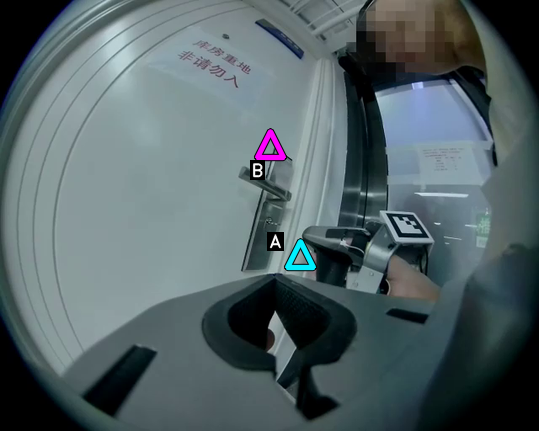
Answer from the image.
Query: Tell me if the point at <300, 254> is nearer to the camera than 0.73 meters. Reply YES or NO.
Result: YES.
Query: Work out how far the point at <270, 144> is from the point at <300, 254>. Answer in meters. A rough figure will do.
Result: 0.32 meters.
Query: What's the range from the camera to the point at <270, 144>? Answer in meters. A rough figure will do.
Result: 0.32 meters.
